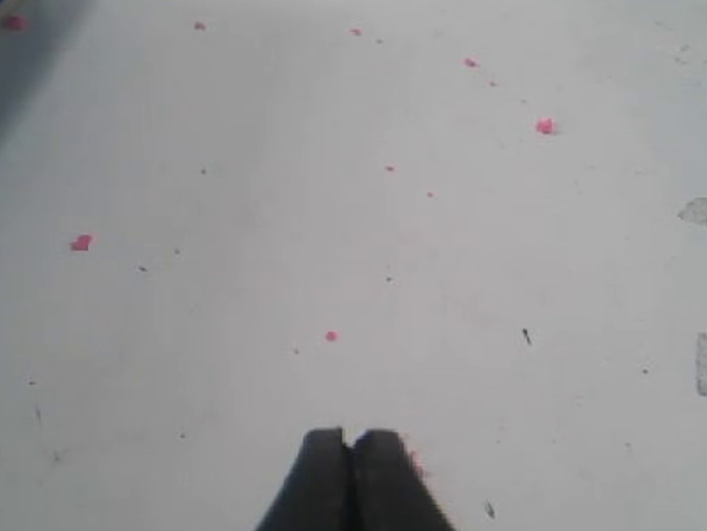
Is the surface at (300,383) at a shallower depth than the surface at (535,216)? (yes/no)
Yes
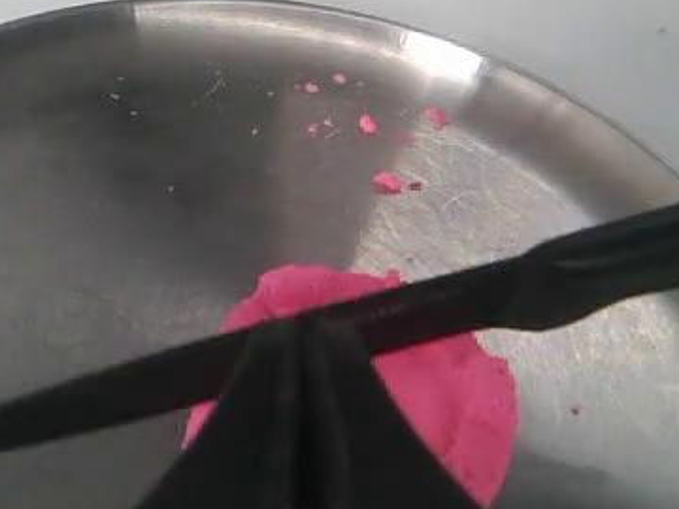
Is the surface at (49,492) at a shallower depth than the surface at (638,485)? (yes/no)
Yes
